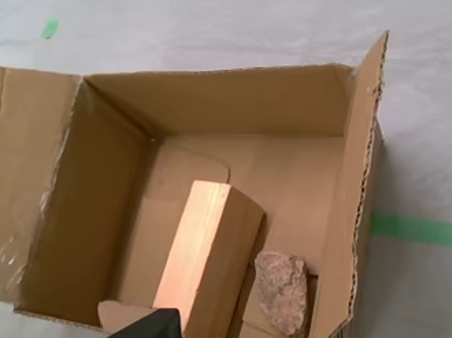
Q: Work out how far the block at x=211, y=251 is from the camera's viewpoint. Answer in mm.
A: 388 mm
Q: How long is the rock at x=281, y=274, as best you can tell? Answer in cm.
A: 5.8 cm
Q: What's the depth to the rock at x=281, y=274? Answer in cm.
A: 39.9 cm
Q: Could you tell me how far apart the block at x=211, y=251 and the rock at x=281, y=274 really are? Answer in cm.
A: 5.5 cm
